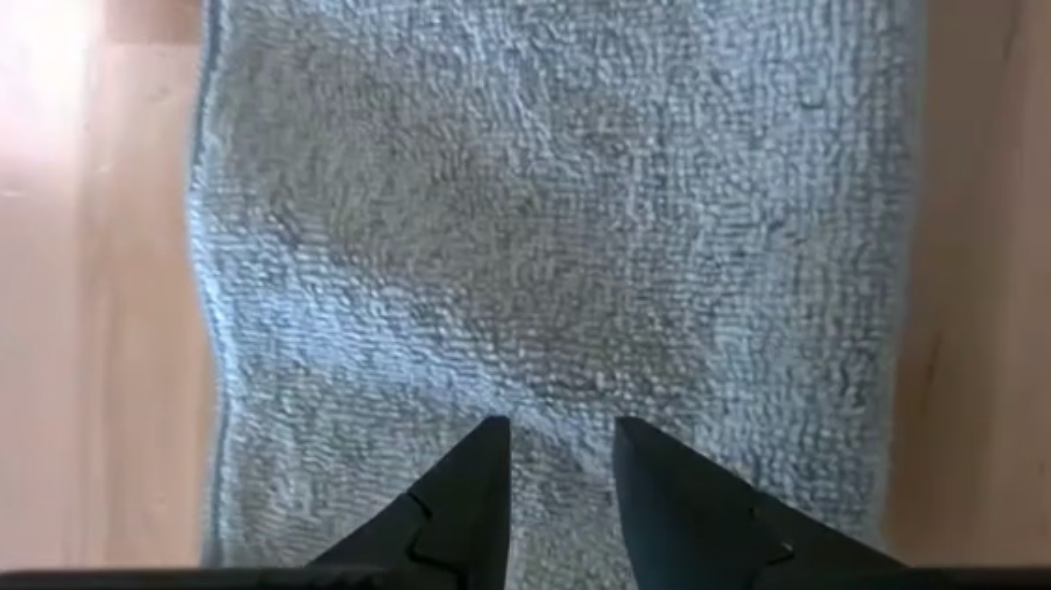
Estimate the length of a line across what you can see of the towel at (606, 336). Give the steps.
True size ≈ 15.4 cm
Opposite edges: (211, 336), (895, 336)
Size in pixels = 895 − 211 = 684 px
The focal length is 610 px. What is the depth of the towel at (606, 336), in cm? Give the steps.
Distance from the camera = focal length × true size ÷ size in pixels = 610 × 15.4 ÷ 684 = 13.7 cm
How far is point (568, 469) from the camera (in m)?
0.128
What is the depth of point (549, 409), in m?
0.130
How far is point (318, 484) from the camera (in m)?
0.146
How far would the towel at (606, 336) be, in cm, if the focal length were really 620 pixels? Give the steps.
Distance from the camera = focal length × true size ÷ size in pixels = 620 × 15.4 ÷ 684 = 14.0 cm
